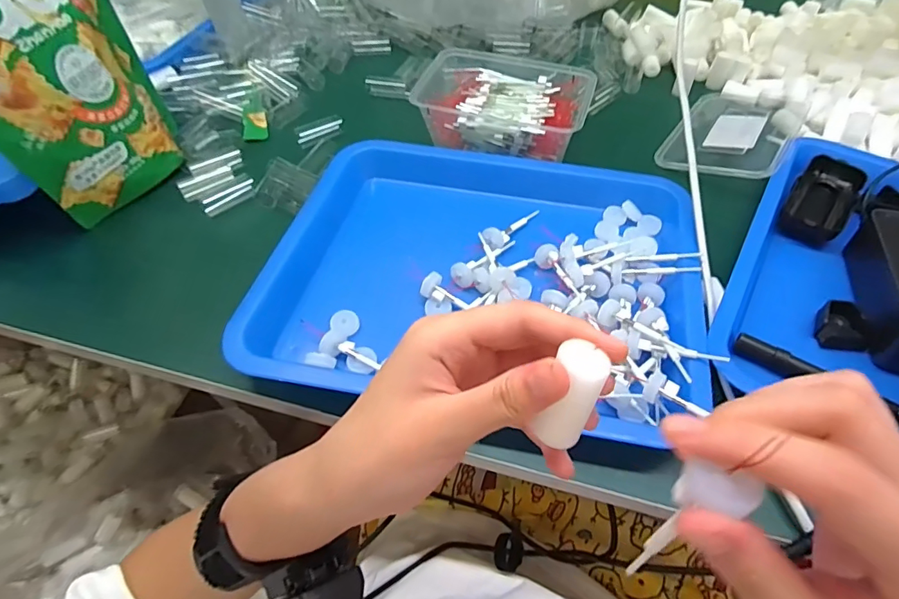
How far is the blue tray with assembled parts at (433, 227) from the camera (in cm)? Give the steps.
Edge pixels: (223, 331), (698, 272)
Physical span ≈ 39.8 cm
Apparent span = √((698 - 223)² + (331 - 272)²) = 479 px
Focal length ≈ 490 px
Depth = focal length · physical span / apparent span = 490 · 39.8 / 479 = 40.7 cm
